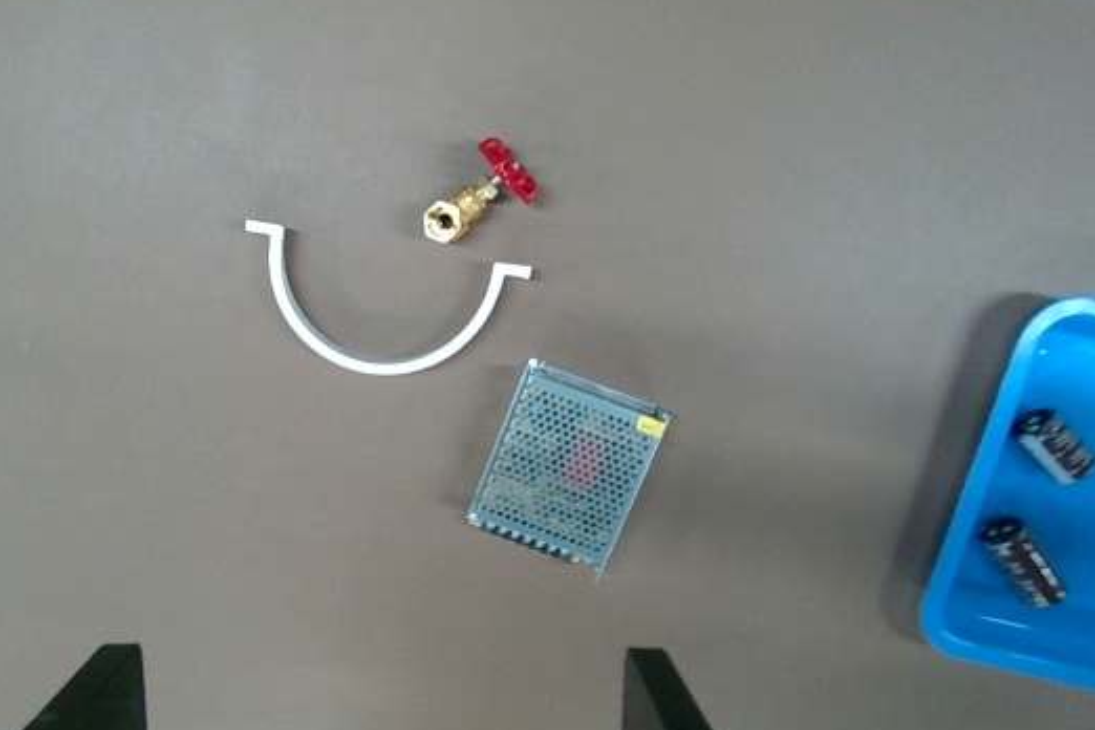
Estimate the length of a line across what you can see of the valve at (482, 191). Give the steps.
Physical span ≈ 7.6 cm
Edges: (428, 238), (518, 162)
Span in pixels = sqrt((518 - 428)^2 + (238 - 162)^2) = 118 px
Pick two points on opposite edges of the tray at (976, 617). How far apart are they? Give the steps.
Physical span ≈ 22.4 cm
Edges: (1010, 359), (1010, 670)
Span in pixels = 670 - 359 = 311 px
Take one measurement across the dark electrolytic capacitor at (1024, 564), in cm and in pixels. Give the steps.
Physical span ≈ 6.7 cm
Edges: (994, 519), (1051, 604)
Span in pixels = sqrt((1051 - 994)^2 + (604 - 519)^2) = 102 px
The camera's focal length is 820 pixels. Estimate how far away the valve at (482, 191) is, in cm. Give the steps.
Distance = focal length * physical span / span in pixels = 820 * 7.6 / 118 = 52.8 cm
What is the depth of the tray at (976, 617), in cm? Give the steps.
Distance = focal length * physical span / span in pixels = 820 * 22.4 / 311 = 59.1 cm
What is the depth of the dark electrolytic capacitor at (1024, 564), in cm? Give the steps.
Distance = focal length * physical span / span in pixels = 820 * 6.7 / 102 = 53.9 cm
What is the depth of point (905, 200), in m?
0.551
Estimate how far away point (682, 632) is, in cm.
61.5
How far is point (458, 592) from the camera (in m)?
0.618
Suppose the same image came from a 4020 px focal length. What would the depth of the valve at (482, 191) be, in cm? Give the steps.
Distance = focal length * physical span / span in pixels = 4020 * 7.6 / 118 = 258.9 cm
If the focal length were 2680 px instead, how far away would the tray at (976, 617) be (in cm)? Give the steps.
Distance = focal length * physical span / span in pixels = 2680 * 22.4 / 311 = 193.0 cm
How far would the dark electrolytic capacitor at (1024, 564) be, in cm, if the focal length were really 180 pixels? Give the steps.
Distance = focal length * physical span / span in pixels = 180 * 6.7 / 102 = 11.8 cm
